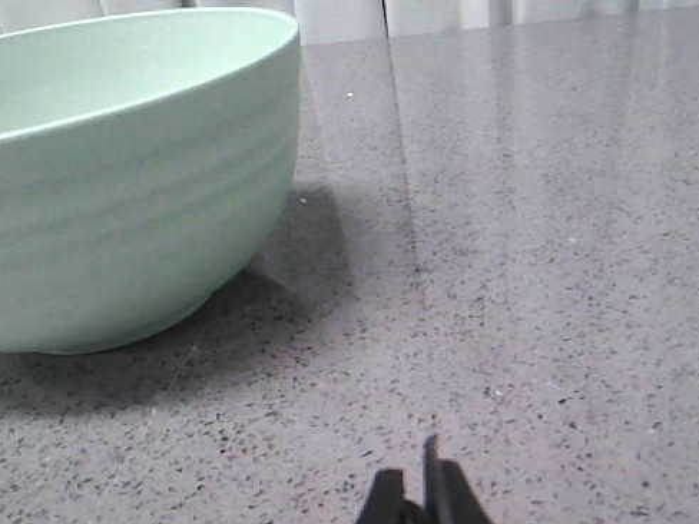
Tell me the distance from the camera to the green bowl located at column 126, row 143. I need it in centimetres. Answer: The green bowl located at column 126, row 143 sits about 19.4 centimeters away.
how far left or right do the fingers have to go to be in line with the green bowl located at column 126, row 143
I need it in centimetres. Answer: About 8.0 centimeters to the left, I think.
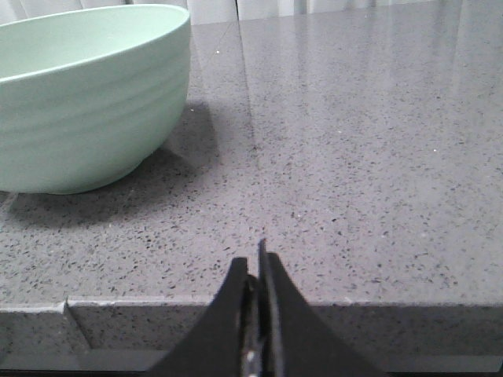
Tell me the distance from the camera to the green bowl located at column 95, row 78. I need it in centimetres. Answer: The green bowl located at column 95, row 78 sits about 19.4 centimeters away.
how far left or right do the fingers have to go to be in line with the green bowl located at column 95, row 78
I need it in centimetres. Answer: About 8.0 centimeters to the left, I think.
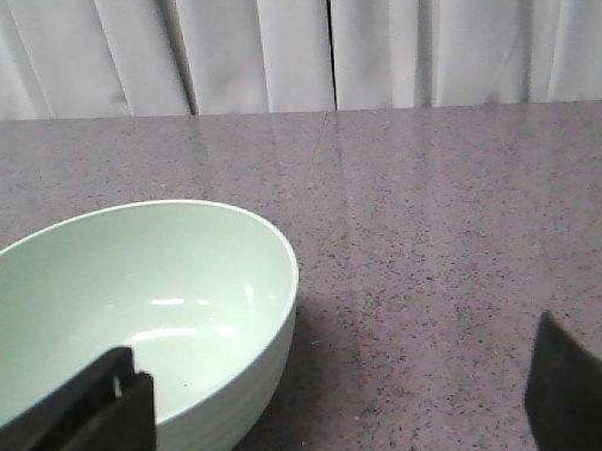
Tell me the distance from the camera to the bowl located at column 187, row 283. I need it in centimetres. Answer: The bowl located at column 187, row 283 sits about 41.2 centimeters away.
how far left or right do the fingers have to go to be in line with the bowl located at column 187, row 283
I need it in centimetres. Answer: About 10.1 centimeters to the left, I think.
